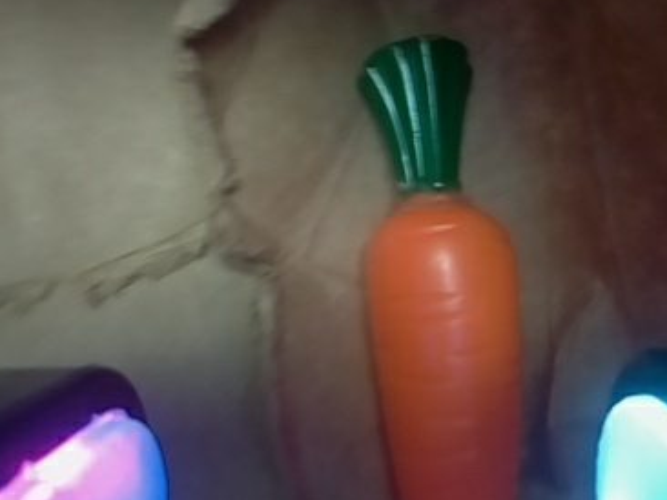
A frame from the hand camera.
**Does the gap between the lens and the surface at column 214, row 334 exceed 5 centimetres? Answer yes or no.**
yes

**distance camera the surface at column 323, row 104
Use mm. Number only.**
123

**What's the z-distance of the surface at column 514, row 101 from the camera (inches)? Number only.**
4.9

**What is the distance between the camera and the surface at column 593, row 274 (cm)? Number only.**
12.5

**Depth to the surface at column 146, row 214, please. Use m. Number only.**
0.117

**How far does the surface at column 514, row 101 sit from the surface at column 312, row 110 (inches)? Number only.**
1.7

